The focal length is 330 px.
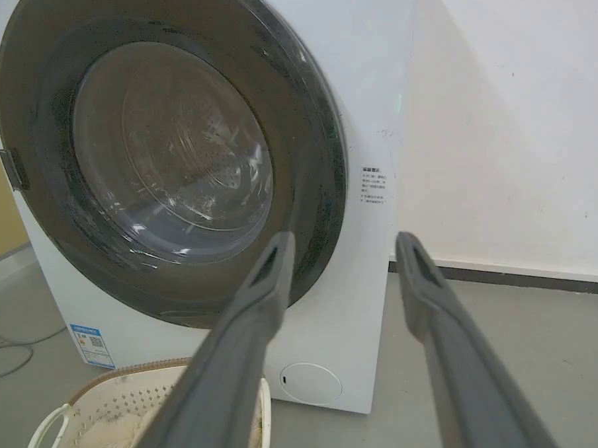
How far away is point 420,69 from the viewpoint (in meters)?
0.775

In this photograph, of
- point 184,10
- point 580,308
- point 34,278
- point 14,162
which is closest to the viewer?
point 184,10

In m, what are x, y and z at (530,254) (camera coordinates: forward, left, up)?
(0.904, -0.707, -0.093)

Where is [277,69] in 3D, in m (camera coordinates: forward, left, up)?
(0.336, 0.022, 0.158)

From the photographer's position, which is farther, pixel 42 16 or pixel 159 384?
pixel 159 384

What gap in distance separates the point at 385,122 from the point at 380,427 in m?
0.559

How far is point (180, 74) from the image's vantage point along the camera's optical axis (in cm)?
42.4

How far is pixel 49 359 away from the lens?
0.785 m

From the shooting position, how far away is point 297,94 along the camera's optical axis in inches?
13.41

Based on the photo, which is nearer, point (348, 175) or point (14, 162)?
point (348, 175)

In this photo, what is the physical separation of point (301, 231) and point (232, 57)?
207mm

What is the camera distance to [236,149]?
0.471 m

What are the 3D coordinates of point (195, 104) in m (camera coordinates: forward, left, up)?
(0.450, 0.137, 0.159)

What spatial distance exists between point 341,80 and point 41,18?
0.344m

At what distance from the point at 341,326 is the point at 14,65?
559 mm

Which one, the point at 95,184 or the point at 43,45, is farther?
the point at 95,184

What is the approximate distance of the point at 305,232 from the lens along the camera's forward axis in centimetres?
40.2

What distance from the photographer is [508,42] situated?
0.707m

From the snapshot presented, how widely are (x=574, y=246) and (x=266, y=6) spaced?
3.452ft

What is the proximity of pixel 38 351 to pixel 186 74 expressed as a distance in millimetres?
786

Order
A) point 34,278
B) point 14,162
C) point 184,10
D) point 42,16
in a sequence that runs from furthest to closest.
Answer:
point 34,278 > point 14,162 > point 42,16 > point 184,10

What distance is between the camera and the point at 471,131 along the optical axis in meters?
0.809

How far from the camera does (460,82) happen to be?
77.0cm
